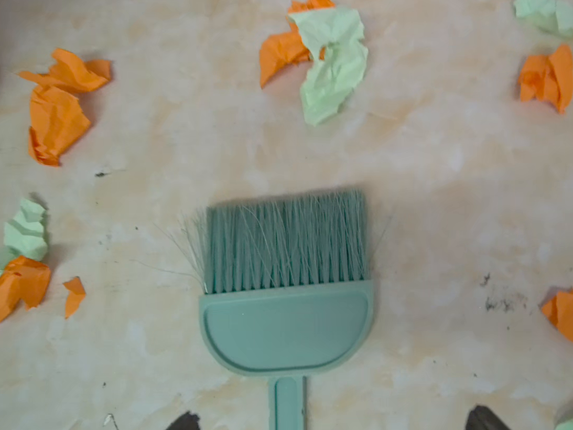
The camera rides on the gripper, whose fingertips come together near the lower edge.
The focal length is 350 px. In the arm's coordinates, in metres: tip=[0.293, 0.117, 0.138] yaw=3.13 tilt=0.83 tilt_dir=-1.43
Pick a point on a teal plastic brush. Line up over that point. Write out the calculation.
Teal plastic brush: at (279, 252)
Going straight down, the gripper lands at: (363, 393)
Error right in the picture ≈ -0.057 m
Error up in the picture ≈ 0.088 m
Picture right, in the arm's axes = (cos(yaw), sin(yaw)) = (cos(3.13), sin(3.13)) = (-1.000, 0.012)
Picture up, in the arm's axes = (-sin(yaw), cos(yaw)) = (-0.012, -1.000)
Move = error right × picture right + error up × picture up = -0.057 × (-1.000, 0.012) + 0.088 × (-0.012, -1.000) = (0.056, -0.089) m
Target = tip + move = (0.293, 0.117) + (0.056, -0.089) = (0.349, 0.028) m
Length of the move = √(0.056² + (-0.089)²) = 0.105 m
Already lined up (within 0.02 m)? 0.105 ≥ 0.02, so no
